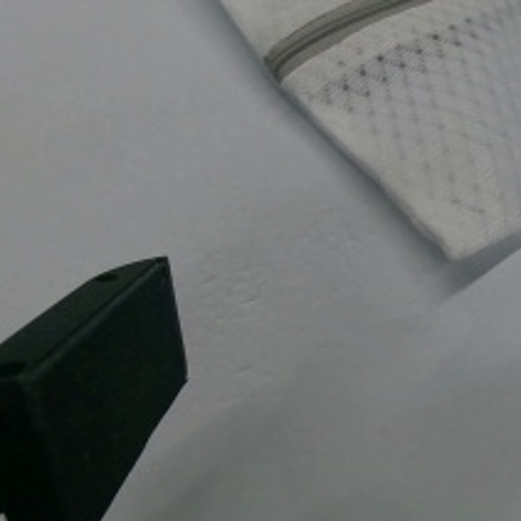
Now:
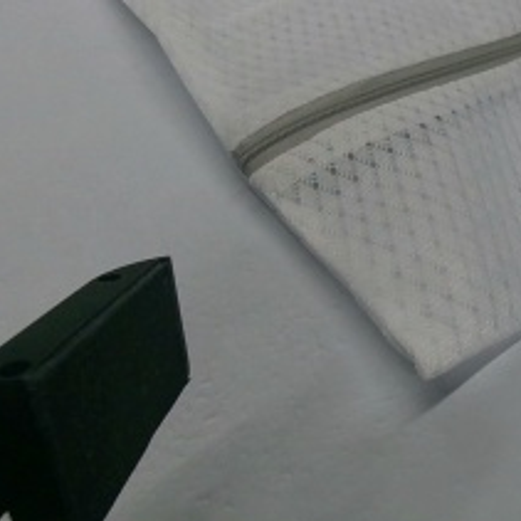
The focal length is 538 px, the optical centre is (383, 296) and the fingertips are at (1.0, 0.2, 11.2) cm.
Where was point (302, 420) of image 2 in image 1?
[335, 304]
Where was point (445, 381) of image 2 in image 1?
[473, 265]
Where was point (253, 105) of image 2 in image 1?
[283, 12]
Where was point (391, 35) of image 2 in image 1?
out of view
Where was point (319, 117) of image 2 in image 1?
[349, 21]
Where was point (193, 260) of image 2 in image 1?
[230, 163]
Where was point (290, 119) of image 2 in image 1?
[319, 24]
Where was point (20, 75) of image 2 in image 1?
out of view
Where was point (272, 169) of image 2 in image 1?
[303, 72]
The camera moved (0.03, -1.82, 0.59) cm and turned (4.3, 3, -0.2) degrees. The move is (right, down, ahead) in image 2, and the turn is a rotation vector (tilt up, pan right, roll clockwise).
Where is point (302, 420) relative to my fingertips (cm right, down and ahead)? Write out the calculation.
Same point in image 1: (335, 304)
Lens distortion: small
Corrected for the turn = (335, 304) rotated by (-4.3, -3, 0.2) degrees = (306, 344)
Parallax in y = 344 - 420 = -76 px
Pixels from centre = 344 - 296 = 48 px
Depth = (focal length · move down - pixels from centre · move ahead) / parallax = (538 · (-1.82) - 48 · 0.59) / (-76) = (-979.16 - 28.32) / (-76) = -1007.48 / (-76) = 13.3 cm
Right of the camera = (x - centre x) · depth / focal length = (302 - 383) · 13.3 / 538 = -2.0 cm
Down from the camera = (y - centre y) · depth / focal length = (420 - 296) · 13.3 / 538 = 3.1 cm
From the fingertips = (right, down, depth) - fingertips = (-2.0, 3.1, 13.3) - (1.0, 0.2, 11.2) = (-3.0, 2.9, 2.1) cm
Would closing now pinch that exact spot? no
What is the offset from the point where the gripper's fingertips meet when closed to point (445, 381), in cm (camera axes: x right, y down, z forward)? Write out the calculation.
Same point in image 1: (473, 265)
Lens distortion: small
Corrected for the turn = (473, 265) rotated by (-4.3, -3, 0.2) degrees = (444, 306)
Parallax in y = 306 - 381 = -75 px
Pixels from centre = 306 - 296 = 10 px
Depth = (focal length · move down - pixels from centre · move ahead) / parallax = (538 · (-1.82) - 10 · 0.59) / (-75) = (-979.16 - 5.9) / (-75) = -985.06 / (-75) = 13.1 cm
Right of the camera = (x - centre x) · depth / focal length = (445 - 383) · 13.1 / 538 = 1.5 cm
Down from the camera = (y - centre y) · depth / focal length = (381 - 296) · 13.1 / 538 = 2.1 cm
From the fingertips = (right, down, depth) - fingertips = (1.5, 2.1, 13.1) - (1.0, 0.2, 11.2) = (0.5, 1.9, 1.9) cm
Would closing now pinch that exact spot? no
